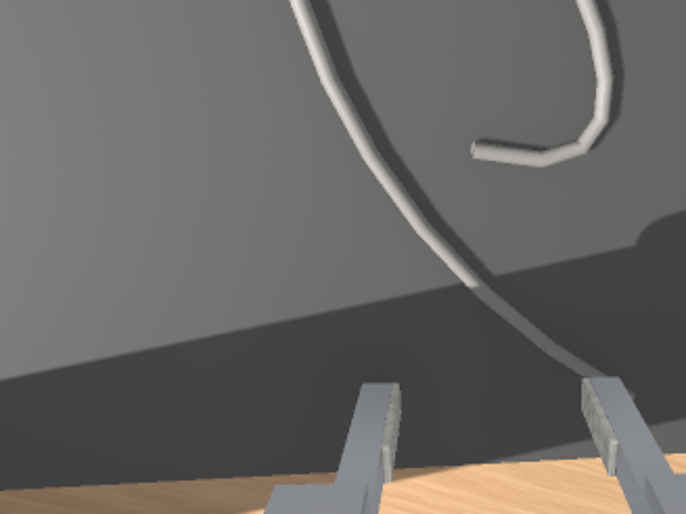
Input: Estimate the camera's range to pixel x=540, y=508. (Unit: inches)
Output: 7.9 in.
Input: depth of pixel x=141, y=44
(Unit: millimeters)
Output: 145 mm.
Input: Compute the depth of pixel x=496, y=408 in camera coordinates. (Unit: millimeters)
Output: 184 mm.
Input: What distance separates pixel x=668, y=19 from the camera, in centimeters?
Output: 14.1 cm.
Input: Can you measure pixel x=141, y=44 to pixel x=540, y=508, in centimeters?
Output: 18.0 cm.
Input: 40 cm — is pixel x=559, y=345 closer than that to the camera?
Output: Yes.
